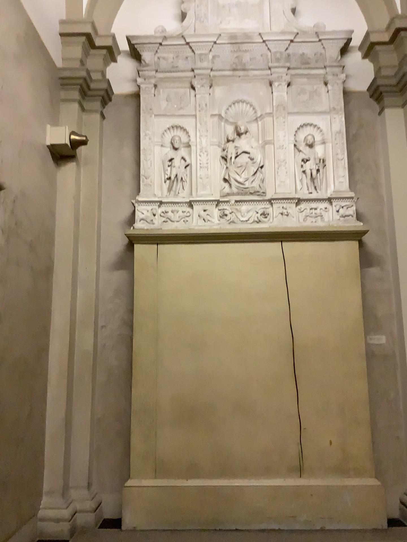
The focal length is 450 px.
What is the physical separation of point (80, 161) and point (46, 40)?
43.4 inches

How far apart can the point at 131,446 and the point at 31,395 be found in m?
1.01

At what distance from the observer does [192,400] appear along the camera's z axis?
161 inches

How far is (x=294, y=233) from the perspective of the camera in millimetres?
4320

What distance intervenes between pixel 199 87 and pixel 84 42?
1.25 m

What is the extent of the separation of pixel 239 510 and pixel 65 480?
1.53 m

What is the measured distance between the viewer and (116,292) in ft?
14.9

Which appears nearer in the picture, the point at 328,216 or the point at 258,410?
the point at 258,410

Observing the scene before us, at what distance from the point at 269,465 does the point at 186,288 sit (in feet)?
5.70

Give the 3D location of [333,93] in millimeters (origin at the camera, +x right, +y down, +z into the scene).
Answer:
(1347, -1781, 4676)

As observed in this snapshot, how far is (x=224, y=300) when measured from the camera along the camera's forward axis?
13.9ft

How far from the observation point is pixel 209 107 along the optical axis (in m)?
4.66

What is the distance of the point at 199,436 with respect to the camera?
4.03 metres

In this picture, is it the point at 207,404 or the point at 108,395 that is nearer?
the point at 207,404

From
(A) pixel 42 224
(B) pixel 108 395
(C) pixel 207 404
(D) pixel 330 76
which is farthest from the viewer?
(D) pixel 330 76

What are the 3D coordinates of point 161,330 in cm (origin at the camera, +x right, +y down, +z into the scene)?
(-39, 61, 421)

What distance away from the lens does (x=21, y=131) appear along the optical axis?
3430 millimetres

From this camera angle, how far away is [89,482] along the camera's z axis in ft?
13.5

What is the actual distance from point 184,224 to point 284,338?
56.4 inches

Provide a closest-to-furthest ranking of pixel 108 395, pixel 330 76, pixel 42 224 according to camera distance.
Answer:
pixel 42 224 < pixel 108 395 < pixel 330 76

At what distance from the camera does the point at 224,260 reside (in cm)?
431

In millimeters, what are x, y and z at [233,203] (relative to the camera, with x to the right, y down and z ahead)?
(300, -609, 4441)

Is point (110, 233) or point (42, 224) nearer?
point (42, 224)
